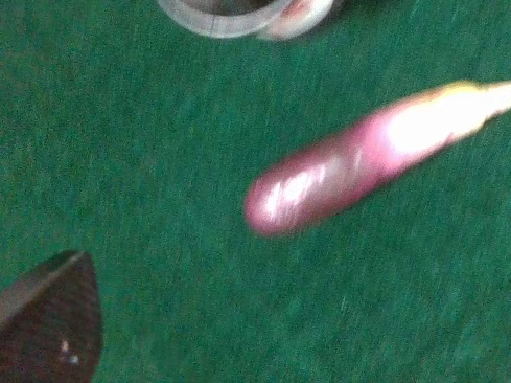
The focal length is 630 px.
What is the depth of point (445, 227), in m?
0.379
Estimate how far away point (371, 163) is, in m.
0.352
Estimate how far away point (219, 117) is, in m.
0.409
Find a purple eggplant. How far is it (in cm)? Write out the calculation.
Pixel: (366, 156)
Edges: (246, 220), (507, 81)
Size in the image = √((507 - 246)² + (220 - 81)²) = 296 px
Real size ≈ 17.0 cm
Distance = focal length · real size / size in the image = 630 · 17.0 / 296 = 36.2 cm
